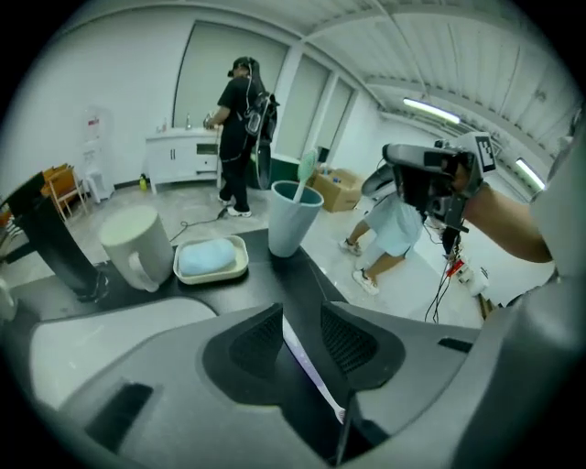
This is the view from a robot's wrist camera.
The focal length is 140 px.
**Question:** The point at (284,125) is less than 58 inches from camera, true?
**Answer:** No.

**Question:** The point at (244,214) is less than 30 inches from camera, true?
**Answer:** No.

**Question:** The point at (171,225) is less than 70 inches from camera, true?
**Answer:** Yes.

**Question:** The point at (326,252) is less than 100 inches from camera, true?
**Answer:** Yes.

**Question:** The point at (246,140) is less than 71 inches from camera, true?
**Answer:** Yes.

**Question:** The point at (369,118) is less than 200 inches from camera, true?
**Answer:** Yes.

